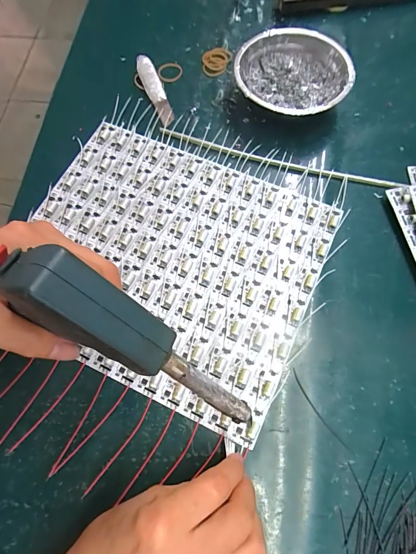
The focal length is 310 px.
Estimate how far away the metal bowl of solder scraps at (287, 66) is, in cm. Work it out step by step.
Edges: (233, 71), (355, 72)
Actual size ≈ 13.9 cm
Size in pixels = √((355 − 233)² + (72 − 71)²) = 122 px
Depth = focal length × actual size / size in pixels = 310 × 13.9 / 122 = 35.3 cm
